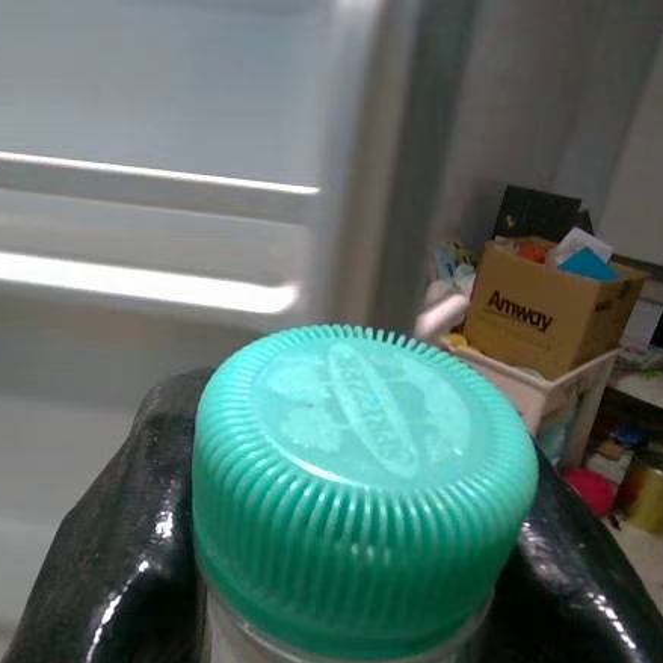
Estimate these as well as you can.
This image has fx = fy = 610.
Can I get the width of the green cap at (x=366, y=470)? 3.5 cm
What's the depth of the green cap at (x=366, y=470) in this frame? 5.7 cm
